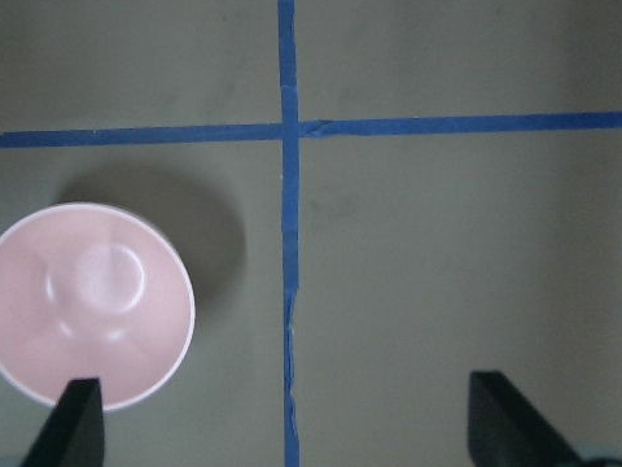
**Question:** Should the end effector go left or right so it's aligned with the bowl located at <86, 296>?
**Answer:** Left, judging by the image.

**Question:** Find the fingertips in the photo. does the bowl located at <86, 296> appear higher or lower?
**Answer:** The bowl located at <86, 296> is higher in the photo.

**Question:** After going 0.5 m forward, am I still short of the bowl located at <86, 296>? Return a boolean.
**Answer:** False

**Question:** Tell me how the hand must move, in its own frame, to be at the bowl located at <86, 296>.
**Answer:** Move the gripper 0.108 m to the left, 0.042 m down and 0.212 m forward.

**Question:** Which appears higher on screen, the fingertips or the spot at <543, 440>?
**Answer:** The fingertips are higher in the photo.

